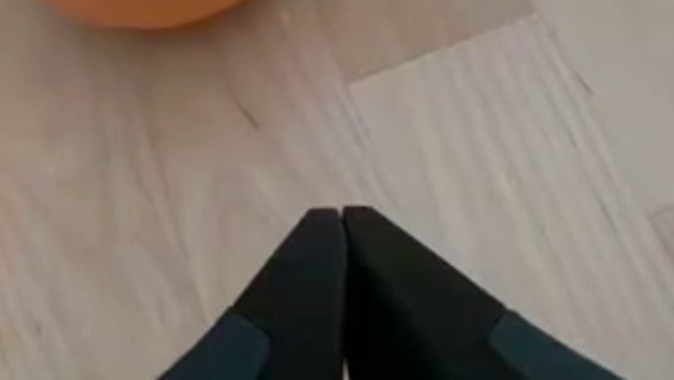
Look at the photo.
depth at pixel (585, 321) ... 166 mm
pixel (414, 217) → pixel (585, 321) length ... 38 mm
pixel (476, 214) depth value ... 173 mm
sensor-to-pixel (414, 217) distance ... 173 mm
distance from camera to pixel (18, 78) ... 185 mm
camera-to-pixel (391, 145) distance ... 177 mm
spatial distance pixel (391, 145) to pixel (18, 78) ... 90 mm
